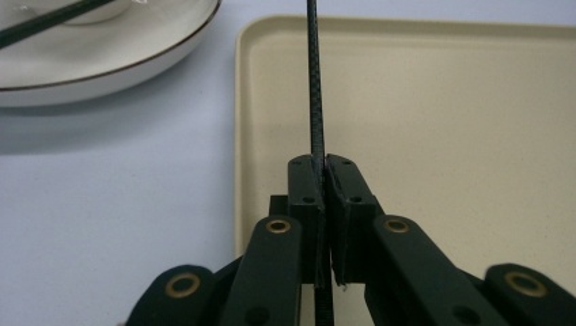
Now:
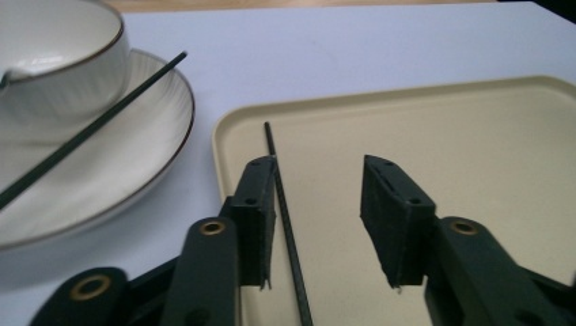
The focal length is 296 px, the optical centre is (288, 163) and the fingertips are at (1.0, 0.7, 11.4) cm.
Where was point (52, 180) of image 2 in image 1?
[58, 56]
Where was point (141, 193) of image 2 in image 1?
[149, 69]
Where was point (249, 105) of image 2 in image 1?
[285, 14]
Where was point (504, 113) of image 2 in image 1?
out of view
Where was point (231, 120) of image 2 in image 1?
[261, 28]
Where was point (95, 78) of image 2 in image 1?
out of view
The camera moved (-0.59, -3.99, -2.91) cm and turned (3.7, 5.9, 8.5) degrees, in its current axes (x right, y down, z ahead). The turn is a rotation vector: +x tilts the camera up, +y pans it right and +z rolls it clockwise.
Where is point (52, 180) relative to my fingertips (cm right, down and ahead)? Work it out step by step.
In image 1: (58, 56)
Lens distortion: small
Without the rotation = (58, 56) rotated by (-3.7, -5.9, -8.5) degrees = (-4, 108)
Shift in y = 108 - 180 = -72 px
Pixels from centre = 108 - 163 = -55 px
Depth = (focal length * move down - pixels from centre * move ahead) / shift = (296 * (-3.99) - (-55) * (-2.91)) / (-72) = (-1181.04 - 160.05) / (-72) = -1341.09 / (-72) = 18.6 cm
Right of the camera: about -15.0 cm
Down from the camera: about 1.1 cm
From the fingertips = (right, down, depth) - fingertips = (-15.0, 1.1, 18.6) - (1.0, 0.7, 11.4) = (-16.0, 0.4, 7.2) cm
Between the fingers? no
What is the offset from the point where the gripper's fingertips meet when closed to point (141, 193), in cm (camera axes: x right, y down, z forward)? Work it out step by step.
In image 1: (149, 69)
Lens distortion: small
Without the rotation = (149, 69) rotated by (-3.7, -5.9, -8.5) degrees = (101, 109)
Shift in y = 109 - 193 = -84 px
Pixels from centre = 109 - 163 = -54 px
Depth = (focal length * move down - pixels from centre * move ahead) / shift = (296 * (-3.99) - (-54) * (-2.91)) / (-84) = (-1181.04 - 157.14) / (-84) = -1338.18 / (-84) = 15.9 cm
Right of the camera = (x - centre x) * depth / focal length = (141 - 288) * 15.9 / 296 = -7.9 cm
Down from the camera = (y - centre y) * depth / focal length = (193 - 163) * 15.9 / 296 = 1.6 cm
From the fingertips = (right, down, depth) - fingertips = (-7.9, 1.6, 15.9) - (1.0, 0.7, 11.4) = (-8.9, 0.9, 4.5) cm
Between the fingers? no
